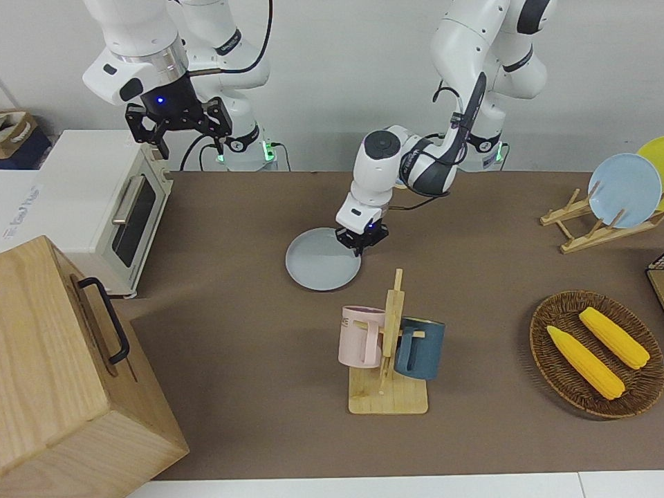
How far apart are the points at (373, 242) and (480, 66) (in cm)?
44.8
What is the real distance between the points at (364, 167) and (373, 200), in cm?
8.3
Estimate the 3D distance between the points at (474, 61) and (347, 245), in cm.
47.7
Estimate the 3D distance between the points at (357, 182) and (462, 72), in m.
0.285
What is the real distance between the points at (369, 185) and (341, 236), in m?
0.199
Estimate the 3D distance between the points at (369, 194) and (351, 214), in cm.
5.9
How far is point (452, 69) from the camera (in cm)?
80.5
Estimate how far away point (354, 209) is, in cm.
87.8
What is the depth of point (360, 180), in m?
0.828
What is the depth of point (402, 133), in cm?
84.9
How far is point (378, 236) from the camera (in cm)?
102.0
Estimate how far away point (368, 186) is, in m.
0.825
